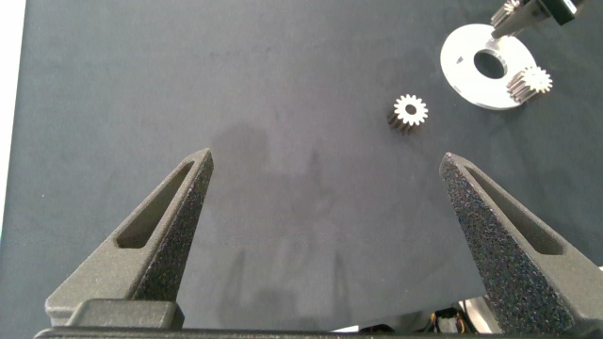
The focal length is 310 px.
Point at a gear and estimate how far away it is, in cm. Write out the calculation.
Position in the image: (409, 116)
Opposite edges: (401, 130), (417, 97)
Size in the image = sqrt((417 - 401)**2 + (130 - 97)**2) = 37 px
Real size ~ 4.5 cm
Distance from the camera = focal length * real size / size in the image = 310 * 4.5 / 37 = 37.7 cm
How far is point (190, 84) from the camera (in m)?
0.383
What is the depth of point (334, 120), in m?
0.389
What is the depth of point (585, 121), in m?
0.429
